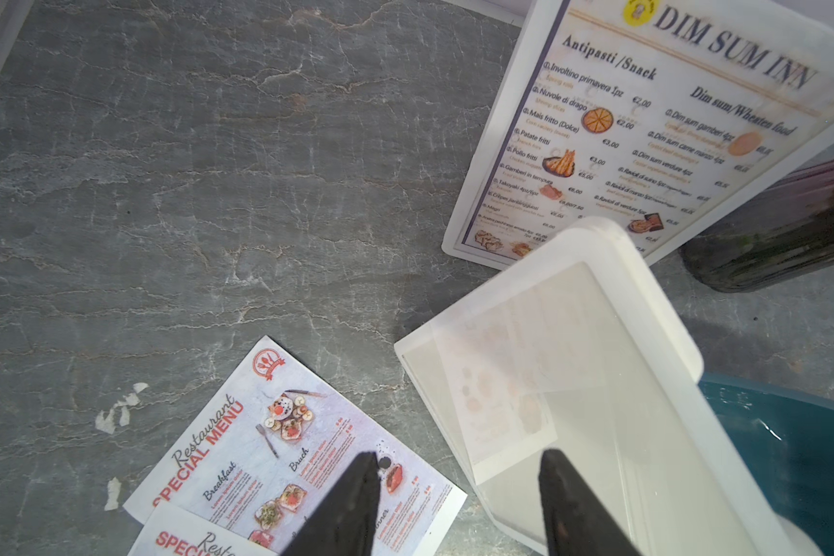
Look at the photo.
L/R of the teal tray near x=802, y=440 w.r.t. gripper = right
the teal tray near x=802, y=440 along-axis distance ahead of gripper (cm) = 16.0
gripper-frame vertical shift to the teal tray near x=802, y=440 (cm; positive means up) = -18.5
